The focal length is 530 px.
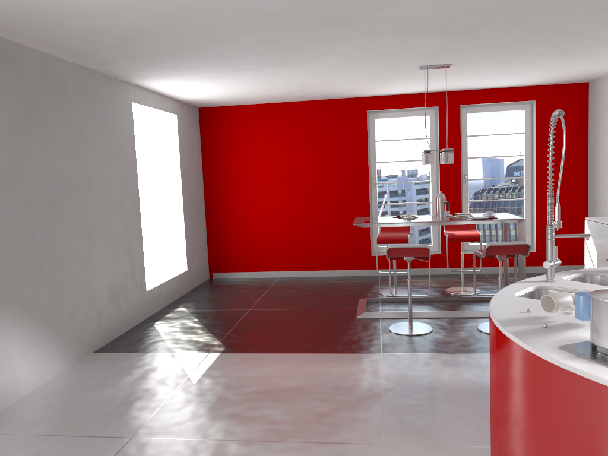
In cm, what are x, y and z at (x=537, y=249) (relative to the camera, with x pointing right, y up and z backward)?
(330, -31, -744)

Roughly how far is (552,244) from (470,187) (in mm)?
4888

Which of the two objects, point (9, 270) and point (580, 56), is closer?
point (9, 270)

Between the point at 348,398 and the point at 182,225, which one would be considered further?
the point at 182,225

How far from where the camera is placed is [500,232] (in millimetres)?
7598

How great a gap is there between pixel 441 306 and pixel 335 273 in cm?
224

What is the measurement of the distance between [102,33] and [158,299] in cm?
335

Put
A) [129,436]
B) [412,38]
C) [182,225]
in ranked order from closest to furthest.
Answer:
1. [129,436]
2. [412,38]
3. [182,225]

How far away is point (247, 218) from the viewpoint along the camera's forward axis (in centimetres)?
796

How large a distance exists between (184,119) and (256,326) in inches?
132

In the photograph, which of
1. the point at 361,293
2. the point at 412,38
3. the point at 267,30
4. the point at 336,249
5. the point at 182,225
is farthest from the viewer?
the point at 336,249

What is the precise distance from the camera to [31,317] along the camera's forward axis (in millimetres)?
3980

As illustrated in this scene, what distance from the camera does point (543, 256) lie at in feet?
24.4

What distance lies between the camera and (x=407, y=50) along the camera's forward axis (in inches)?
187

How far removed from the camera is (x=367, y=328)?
5163mm

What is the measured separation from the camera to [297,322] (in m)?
5.48

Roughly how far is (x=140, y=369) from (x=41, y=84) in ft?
7.94

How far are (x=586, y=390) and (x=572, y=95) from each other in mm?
6605

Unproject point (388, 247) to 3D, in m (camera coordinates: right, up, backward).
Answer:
(0.77, -0.18, -4.80)

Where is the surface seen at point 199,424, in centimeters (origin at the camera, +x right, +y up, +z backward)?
(-65, -123, -330)

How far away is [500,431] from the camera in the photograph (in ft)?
7.21

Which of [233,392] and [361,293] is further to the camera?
[361,293]

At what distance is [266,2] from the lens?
3.27 metres
